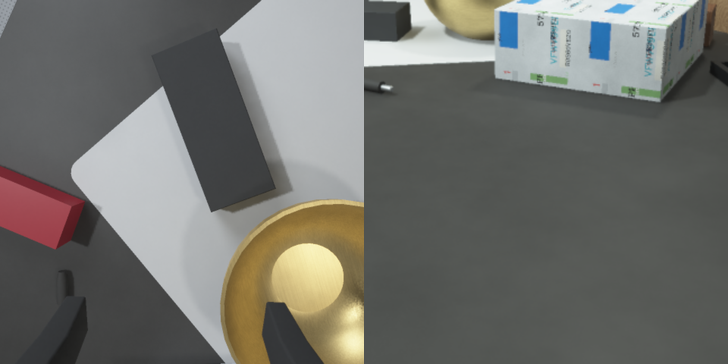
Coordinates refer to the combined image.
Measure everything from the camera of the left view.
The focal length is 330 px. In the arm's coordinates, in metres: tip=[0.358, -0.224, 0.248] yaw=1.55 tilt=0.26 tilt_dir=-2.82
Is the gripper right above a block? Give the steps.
Block: at (18, 204)
Going straight down, the gripper lands at: (199, 215)
Offset right in the picture ≈ -0.154 m
Offset up in the picture ≈ 0.007 m
Picture right, in the arm's axes = (cos(yaw), sin(yaw)) = (cos(1.55), sin(1.55)) = (0.021, 1.000)
Picture up, in the arm's axes = (-sin(yaw), cos(yaw)) = (-1.000, 0.021)
Move = offset right × picture right + offset up × picture up = -0.154 × (0.021, 1.000) + 0.007 × (-1.000, 0.021) = (-0.010, -0.154) m
Goal = tip + move = (0.358, -0.224) + (-0.010, -0.154) = (0.348, -0.378) m
Distance to move = √((-0.010)² + (-0.154)²) = 0.154 m
Lined up (within 0.02 m)? 0.154 ≥ 0.02, so no
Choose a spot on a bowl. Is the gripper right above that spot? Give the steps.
Bowl: at (333, 284)
Going straight down, the gripper lands at: (199, 215)
Offset right in the picture ≈ 0.124 m
Offset up in the picture ≈ -0.056 m
Picture right, in the arm's axes = (cos(yaw), sin(yaw)) = (cos(1.55), sin(1.55)) = (0.021, 1.000)
Picture up, in the arm's axes = (-sin(yaw), cos(yaw)) = (-1.000, 0.021)
Move = offset right × picture right + offset up × picture up = 0.124 × (0.021, 1.000) + (-0.056) × (-1.000, 0.021) = (0.059, 0.123) m
Goal = tip + move = (0.358, -0.224) + (0.059, 0.123) = (0.417, -0.101) m
Distance to move = √(0.059² + 0.123²) = 0.136 m
Lined up (within 0.02 m)? 0.136 ≥ 0.02, so no
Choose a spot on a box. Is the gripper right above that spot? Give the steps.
Box: at (213, 120)
Going straight down, the gripper lands at: (199, 215)
Offset right in the picture ≈ 0.009 m
Offset up in the picture ≈ 0.083 m
Picture right, in the arm's axes = (cos(yaw), sin(yaw)) = (cos(1.55), sin(1.55)) = (0.021, 1.000)
Picture up, in the arm's axes = (-sin(yaw), cos(yaw)) = (-1.000, 0.021)
Move = offset right × picture right + offset up × picture up = 0.009 × (0.021, 1.000) + 0.083 × (-1.000, 0.021) = (-0.083, 0.011) m
Goal = tip + move = (0.358, -0.224) + (-0.083, 0.011) = (0.275, -0.213) m
Distance to move = √((-0.083)² + 0.011²) = 0.084 m
Lined up (within 0.02 m)? 0.084 ≥ 0.02, so no
